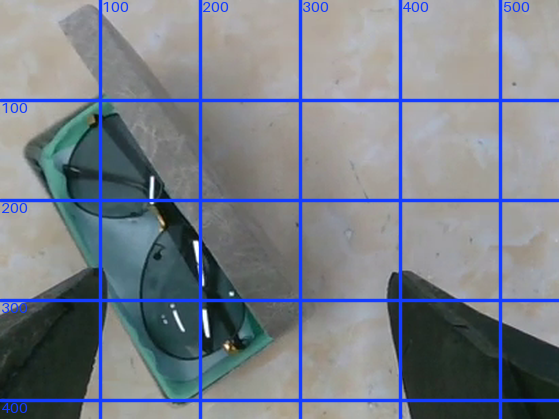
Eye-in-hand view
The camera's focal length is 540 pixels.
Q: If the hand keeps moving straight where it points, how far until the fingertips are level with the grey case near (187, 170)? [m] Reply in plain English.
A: The forward offset of the grey case near (187, 170) from the gripper's fingertips along the tool axis is 0.059 metres.
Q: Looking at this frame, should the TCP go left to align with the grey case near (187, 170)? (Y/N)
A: Y
